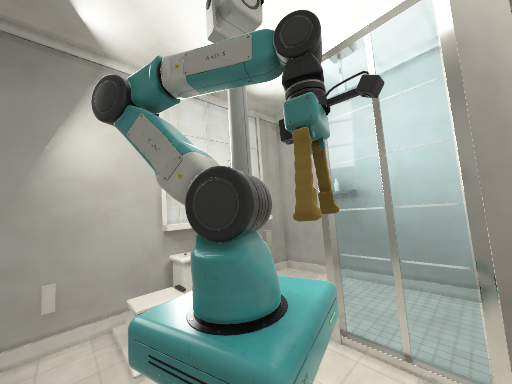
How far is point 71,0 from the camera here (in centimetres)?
156.4

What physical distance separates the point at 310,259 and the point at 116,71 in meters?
3.449

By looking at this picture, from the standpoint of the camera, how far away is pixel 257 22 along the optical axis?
1.828 ft

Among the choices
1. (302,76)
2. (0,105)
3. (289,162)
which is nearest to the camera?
(302,76)

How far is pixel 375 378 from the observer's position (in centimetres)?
119.2

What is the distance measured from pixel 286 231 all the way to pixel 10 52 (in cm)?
365.8

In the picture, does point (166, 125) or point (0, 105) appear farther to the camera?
point (0, 105)

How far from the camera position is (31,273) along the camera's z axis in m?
1.630

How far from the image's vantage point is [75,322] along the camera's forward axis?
5.791 ft

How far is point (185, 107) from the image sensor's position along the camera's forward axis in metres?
2.656

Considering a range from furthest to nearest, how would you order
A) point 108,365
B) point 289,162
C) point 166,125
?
point 289,162 > point 108,365 > point 166,125

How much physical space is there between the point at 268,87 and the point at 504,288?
9.296 feet

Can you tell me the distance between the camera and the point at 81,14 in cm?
167.4

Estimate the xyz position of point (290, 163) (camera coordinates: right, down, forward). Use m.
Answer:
(0.591, -0.488, 3.591)

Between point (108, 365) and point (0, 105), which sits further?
point (0, 105)

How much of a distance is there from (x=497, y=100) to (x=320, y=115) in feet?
4.668

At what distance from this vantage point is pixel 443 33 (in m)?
1.106

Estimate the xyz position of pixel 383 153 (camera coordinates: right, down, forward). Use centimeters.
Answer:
(82.3, -24.9, 135.3)

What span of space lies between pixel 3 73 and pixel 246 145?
2400 mm

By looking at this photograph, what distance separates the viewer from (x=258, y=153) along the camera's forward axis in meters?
3.424

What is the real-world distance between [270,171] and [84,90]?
2559mm

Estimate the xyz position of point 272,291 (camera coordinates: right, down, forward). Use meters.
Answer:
(0.025, 0.149, 0.314)

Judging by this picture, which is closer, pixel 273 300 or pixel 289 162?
pixel 273 300
